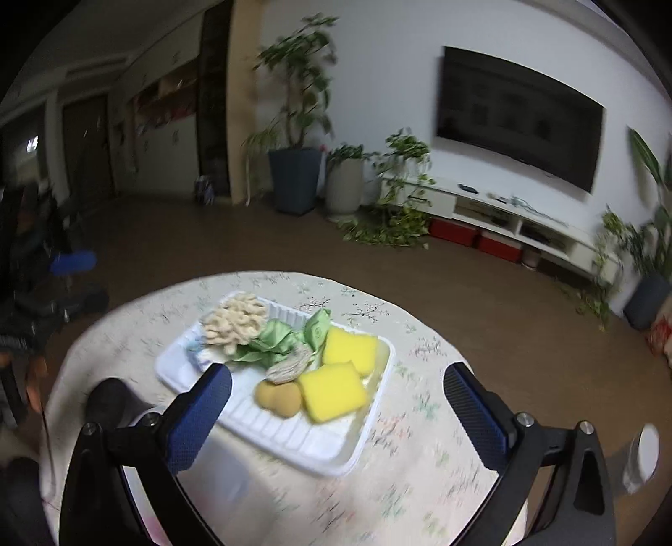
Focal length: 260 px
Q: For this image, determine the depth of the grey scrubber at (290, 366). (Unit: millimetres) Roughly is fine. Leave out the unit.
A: 261
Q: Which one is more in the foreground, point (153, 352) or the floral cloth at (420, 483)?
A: floral cloth at (420, 483)
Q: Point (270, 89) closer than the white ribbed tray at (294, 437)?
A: no
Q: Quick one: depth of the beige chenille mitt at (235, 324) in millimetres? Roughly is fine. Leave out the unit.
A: 266
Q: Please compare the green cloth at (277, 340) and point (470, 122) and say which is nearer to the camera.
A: green cloth at (277, 340)
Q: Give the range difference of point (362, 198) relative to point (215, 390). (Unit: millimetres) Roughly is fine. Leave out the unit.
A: 1858
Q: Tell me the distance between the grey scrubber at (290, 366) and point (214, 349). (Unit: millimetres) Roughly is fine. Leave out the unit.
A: 96
